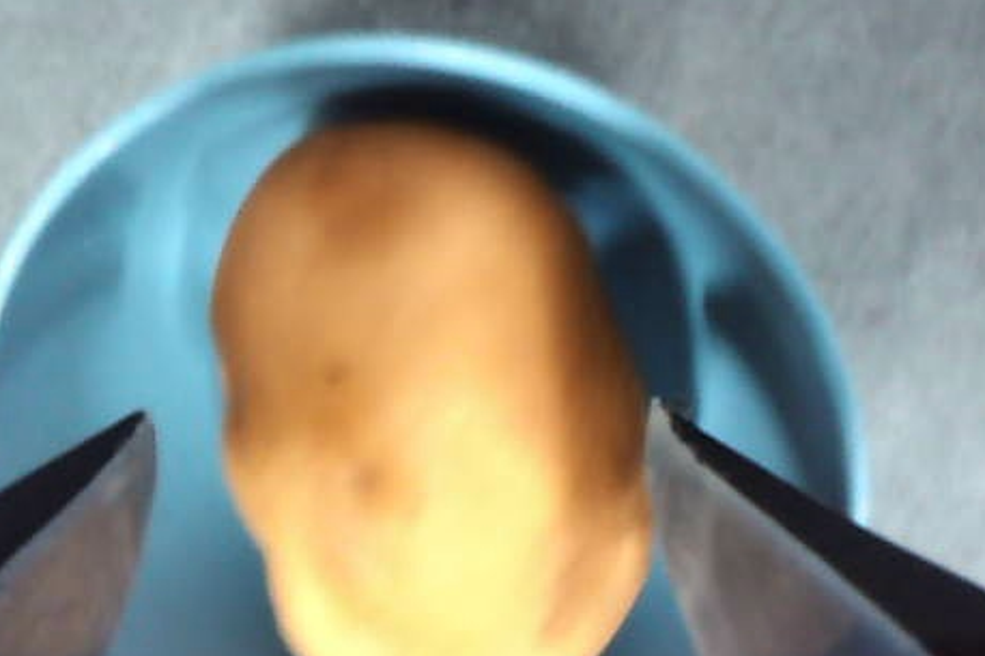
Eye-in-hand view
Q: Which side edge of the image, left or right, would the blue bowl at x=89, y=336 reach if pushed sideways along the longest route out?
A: Right.
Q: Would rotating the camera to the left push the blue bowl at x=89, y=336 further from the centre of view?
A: No.
